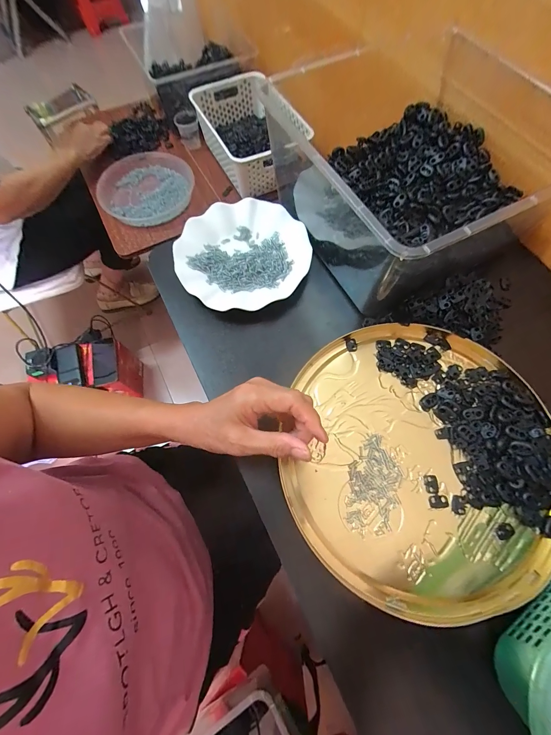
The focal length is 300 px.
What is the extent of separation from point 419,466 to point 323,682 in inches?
38.88

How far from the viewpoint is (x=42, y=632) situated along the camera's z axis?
194mm

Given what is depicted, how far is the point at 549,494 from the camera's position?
301mm

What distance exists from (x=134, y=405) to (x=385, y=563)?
0.299 m

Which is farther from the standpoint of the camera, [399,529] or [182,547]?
[182,547]

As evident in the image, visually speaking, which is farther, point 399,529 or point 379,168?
point 379,168

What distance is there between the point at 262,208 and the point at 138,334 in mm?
1001

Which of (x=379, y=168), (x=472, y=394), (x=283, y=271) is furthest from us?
(x=379, y=168)

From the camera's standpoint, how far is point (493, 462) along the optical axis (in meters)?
0.314

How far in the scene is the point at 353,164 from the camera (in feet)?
1.484

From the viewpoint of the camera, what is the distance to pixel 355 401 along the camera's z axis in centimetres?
35.2

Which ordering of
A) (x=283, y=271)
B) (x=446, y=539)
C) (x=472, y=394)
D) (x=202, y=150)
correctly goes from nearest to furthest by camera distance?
1. (x=446, y=539)
2. (x=472, y=394)
3. (x=283, y=271)
4. (x=202, y=150)

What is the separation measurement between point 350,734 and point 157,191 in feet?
5.032

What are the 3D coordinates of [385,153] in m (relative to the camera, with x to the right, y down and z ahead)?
(0.166, -0.324, 0.457)

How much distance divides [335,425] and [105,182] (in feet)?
3.062

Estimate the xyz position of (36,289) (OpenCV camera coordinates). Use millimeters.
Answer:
(-730, -240, 923)

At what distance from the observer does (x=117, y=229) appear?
30.16 inches

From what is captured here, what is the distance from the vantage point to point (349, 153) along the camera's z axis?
0.456 m

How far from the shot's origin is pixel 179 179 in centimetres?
81.4

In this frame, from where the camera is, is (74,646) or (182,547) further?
(182,547)

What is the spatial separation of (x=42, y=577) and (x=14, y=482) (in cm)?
6.6

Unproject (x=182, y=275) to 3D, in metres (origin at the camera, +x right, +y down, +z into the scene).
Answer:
(-0.123, -0.122, 0.399)

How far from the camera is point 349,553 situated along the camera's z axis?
29.7cm
